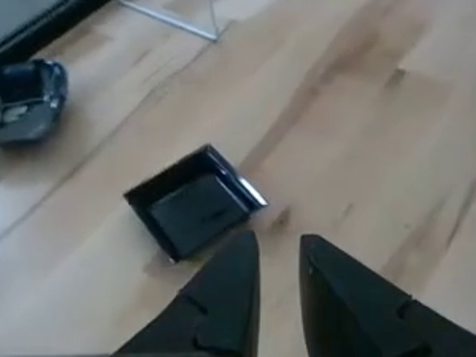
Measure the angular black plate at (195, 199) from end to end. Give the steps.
True size ~ 6.1 cm
Edge pixels: (149, 230), (237, 173)
Size in the image = sqrt((237 - 149)**2 + (230 - 173)**2) = 105 px
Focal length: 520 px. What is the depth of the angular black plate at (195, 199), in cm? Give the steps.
Depth = focal length * true size / size in the image = 520 * 6.1 / 105 = 30.2 cm
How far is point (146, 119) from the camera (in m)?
0.37
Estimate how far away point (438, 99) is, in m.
0.35
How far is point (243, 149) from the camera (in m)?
0.34
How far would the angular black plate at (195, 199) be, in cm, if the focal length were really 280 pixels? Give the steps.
Depth = focal length * true size / size in the image = 280 * 6.1 / 105 = 16.3 cm
